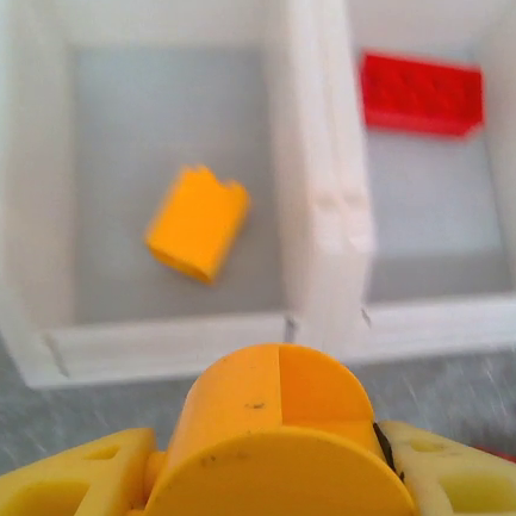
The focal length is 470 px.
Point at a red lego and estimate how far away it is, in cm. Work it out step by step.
Pixel: (409, 95)
Edge pixels: (417, 132), (426, 62)
Span in the image = √((426 - 417)² + (132 - 62)²) = 71 px
Physical span ≈ 3.4 cm
Depth = focal length · physical span / span in the image = 470 · 3.4 / 71 = 22.5 cm
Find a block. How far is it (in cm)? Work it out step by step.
Pixel: (194, 228)
Edge pixels: (162, 204), (234, 239)
Span in the image = √((234 - 162)² + (239 - 204)²) = 80 px
Physical span ≈ 3.4 cm
Depth = focal length · physical span / span in the image = 470 · 3.4 / 80 = 20.0 cm
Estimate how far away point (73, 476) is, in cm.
7.2
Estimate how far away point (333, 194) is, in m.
0.161
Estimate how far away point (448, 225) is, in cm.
24.7
